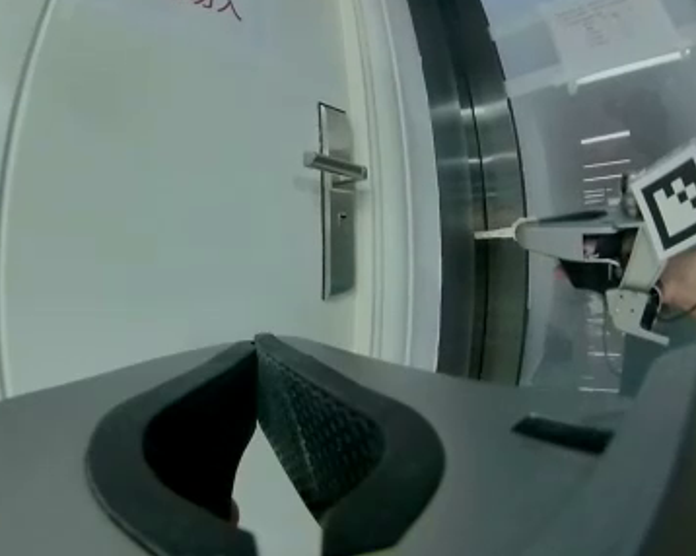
### Which object has the greater depth, the spot at pixel [261, 275] or the spot at pixel [174, 277]?
the spot at pixel [261, 275]

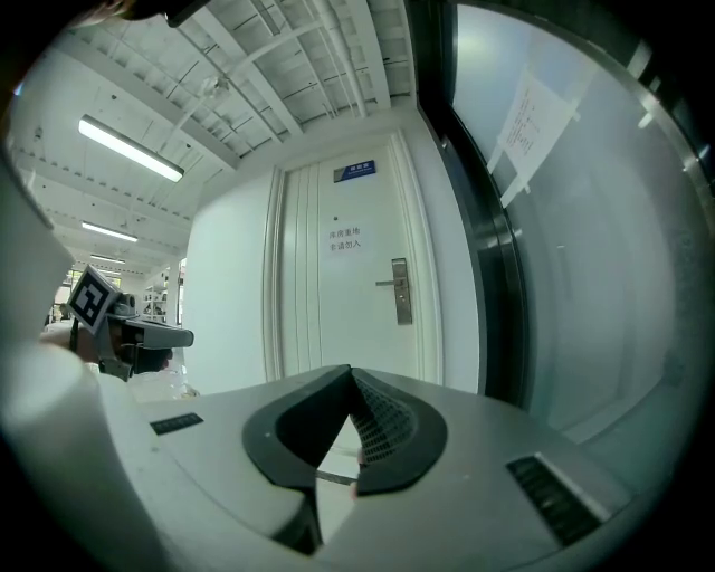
### Which object has the greater depth, the spot at pixel [289, 153] or the spot at pixel [296, 341]?
the spot at pixel [289, 153]

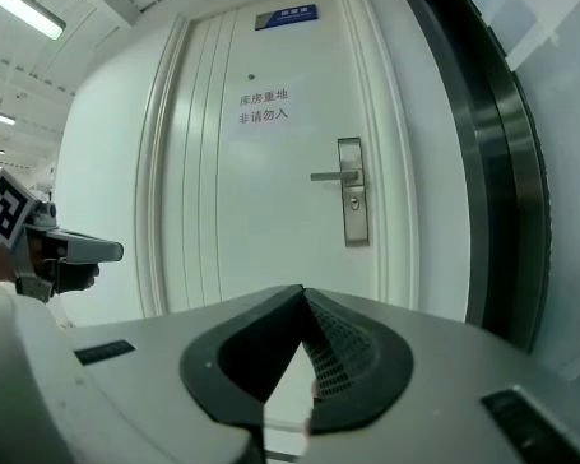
### Which object has the greater depth, the spot at pixel [411, 273] or the spot at pixel [222, 158]?
the spot at pixel [222, 158]

